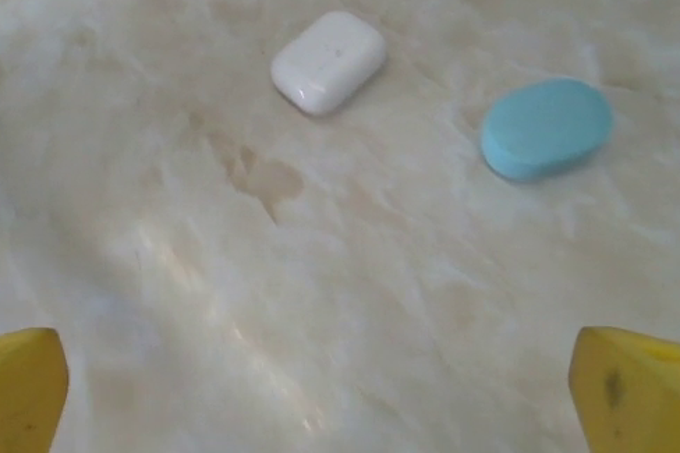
If I flick the light blue case near x=546, y=126 sideways toward whichever left-or-right border of the image is closest, does it go left or right? Format: JSON Answer: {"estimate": "right"}
If this image were projected onto a see-through screen, is the light blue case near x=546, y=126 on the left or right for viewers behind the screen? Format: JSON Answer: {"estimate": "left"}
